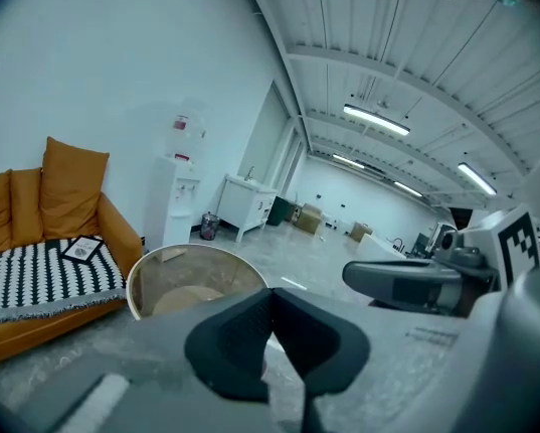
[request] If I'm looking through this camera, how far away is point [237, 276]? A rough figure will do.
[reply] It's roughly 3 feet from the lens.
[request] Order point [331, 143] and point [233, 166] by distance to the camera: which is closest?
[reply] Point [233, 166], it seems.
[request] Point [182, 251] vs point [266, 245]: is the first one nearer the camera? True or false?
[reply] True.
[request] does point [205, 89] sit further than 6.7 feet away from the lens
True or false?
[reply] False.
